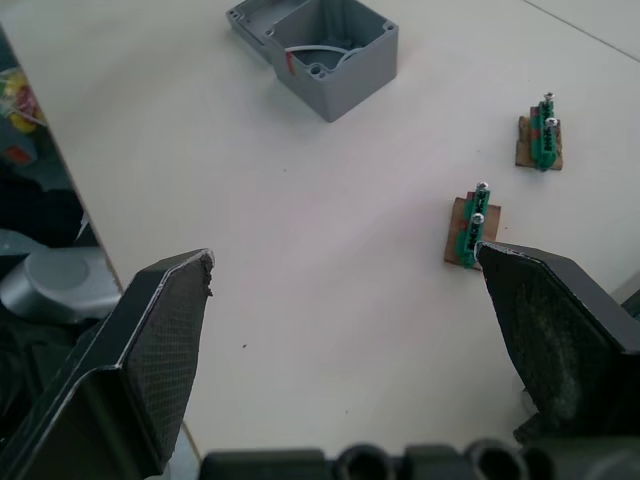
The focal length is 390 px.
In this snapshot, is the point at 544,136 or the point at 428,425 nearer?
the point at 428,425

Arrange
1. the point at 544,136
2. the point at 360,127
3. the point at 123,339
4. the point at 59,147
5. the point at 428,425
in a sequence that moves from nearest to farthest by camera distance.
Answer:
the point at 123,339
the point at 428,425
the point at 544,136
the point at 360,127
the point at 59,147

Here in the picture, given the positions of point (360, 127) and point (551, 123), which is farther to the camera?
point (360, 127)

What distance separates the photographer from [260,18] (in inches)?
14.27

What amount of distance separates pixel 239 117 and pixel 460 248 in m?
0.21

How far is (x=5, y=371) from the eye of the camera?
31.2 centimetres

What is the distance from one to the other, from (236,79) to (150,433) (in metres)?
0.33

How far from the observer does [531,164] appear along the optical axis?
244 millimetres

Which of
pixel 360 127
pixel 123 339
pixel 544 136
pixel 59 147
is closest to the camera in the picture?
pixel 123 339

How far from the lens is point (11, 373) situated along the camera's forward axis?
0.32 m

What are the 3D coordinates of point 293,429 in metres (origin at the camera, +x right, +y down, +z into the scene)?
(-0.014, 0.104, 0.212)

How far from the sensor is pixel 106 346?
6.1 cm

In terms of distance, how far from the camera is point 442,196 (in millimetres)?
251

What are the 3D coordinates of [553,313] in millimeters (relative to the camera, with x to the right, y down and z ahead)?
(43, 14, 72)

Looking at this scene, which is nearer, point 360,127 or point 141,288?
point 141,288

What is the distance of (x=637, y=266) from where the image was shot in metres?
0.21

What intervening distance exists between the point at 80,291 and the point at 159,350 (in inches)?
16.93

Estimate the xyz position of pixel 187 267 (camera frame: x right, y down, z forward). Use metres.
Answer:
(-0.029, 0.006, 0.086)

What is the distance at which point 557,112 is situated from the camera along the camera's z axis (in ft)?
0.85

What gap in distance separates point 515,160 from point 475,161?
2.5cm

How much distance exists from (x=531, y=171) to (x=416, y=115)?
0.293 ft

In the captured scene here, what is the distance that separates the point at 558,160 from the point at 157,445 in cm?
26.1

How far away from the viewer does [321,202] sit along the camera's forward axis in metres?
0.27
